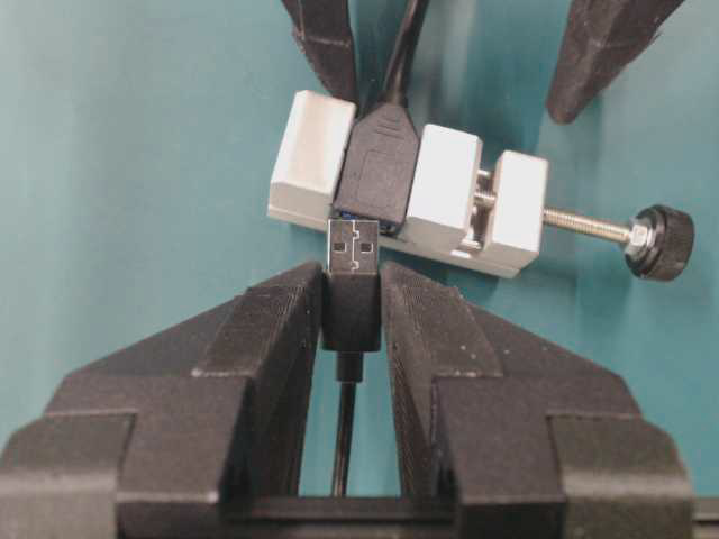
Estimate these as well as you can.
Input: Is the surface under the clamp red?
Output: No, the surface is teal.
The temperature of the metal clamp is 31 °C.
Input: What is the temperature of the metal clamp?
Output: 31 °C
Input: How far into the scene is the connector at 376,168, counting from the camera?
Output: About 16.4 cm.
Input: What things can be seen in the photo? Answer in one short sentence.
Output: There are black gripper fingers, a USB plug and a USB socket with black cables, and a silver clamp with a screw and black knob on a teal surface.
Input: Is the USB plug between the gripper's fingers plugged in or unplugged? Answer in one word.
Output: Unplugged
